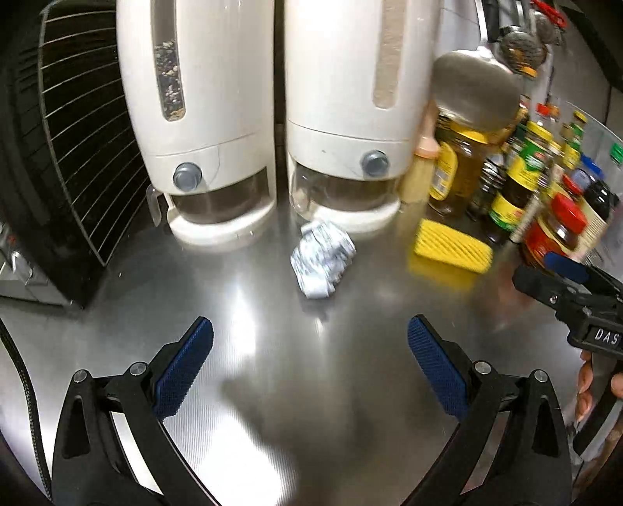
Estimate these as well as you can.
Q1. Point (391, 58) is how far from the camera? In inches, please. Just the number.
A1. 5.4

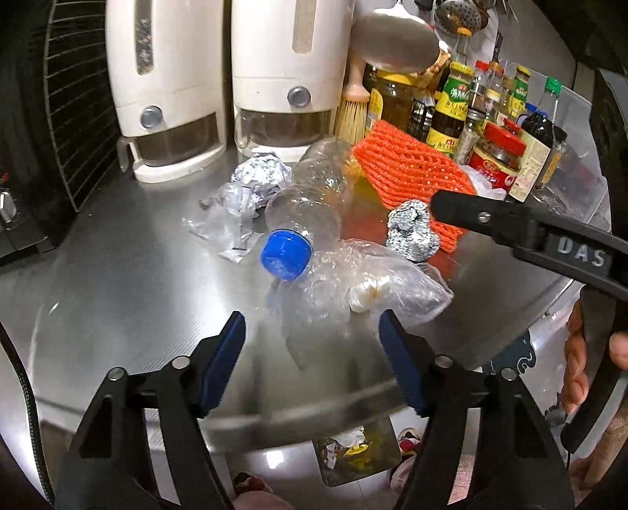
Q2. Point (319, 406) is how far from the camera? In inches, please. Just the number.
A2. 4.7

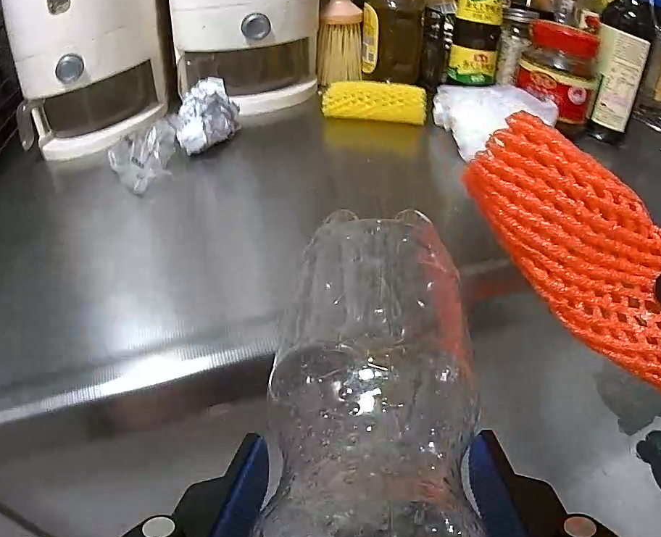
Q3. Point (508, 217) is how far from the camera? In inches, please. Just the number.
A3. 7.5

